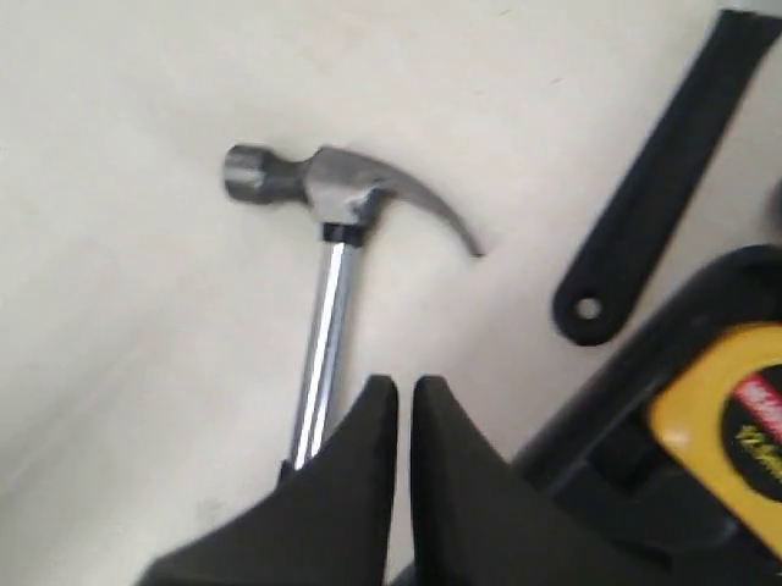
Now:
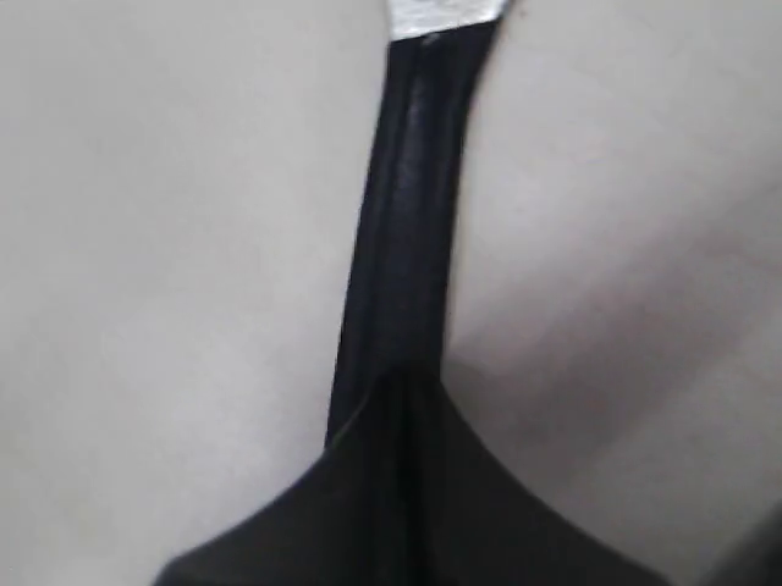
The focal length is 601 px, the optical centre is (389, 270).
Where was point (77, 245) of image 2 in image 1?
[185, 253]
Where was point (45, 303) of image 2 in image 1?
[165, 288]
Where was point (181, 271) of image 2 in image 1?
[249, 264]
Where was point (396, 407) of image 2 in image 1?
on the gripper
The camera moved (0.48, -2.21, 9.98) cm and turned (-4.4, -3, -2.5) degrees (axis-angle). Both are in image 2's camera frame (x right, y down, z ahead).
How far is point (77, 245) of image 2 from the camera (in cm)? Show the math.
Same point in image 1: (185, 253)
Lens distortion: small
With the camera's turn undone = (185, 253) rotated by (4.4, 3, 2.5) degrees = (220, 199)
Disparity in x = 220 - 77 = 143 px
Pixels from centre = 220 - 389 = -169 px
Depth = (focal length × move right - pixels from centre × move ahead) / disparity = (601 × 0.48 - (-169) × 9.98) / 143 = (288.48 - (-1686.62)) / 143 = 1975.1 / 143 = 13.8 cm
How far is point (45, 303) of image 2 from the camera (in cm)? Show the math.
Same point in image 1: (165, 288)
Lens distortion: small
With the camera's turn undone = (165, 288) rotated by (4.4, 3, 2.5) degrees = (200, 233)
Disparity in x = 200 - 45 = 155 px
Pixels from centre = 200 - 389 = -189 px
Depth = (focal length × move right - pixels from centre × move ahead) / disparity = (601 × 0.48 - (-189) × 9.98) / 155 = (288.48 - (-1886.22)) / 155 = 2174.7 / 155 = 14.0 cm
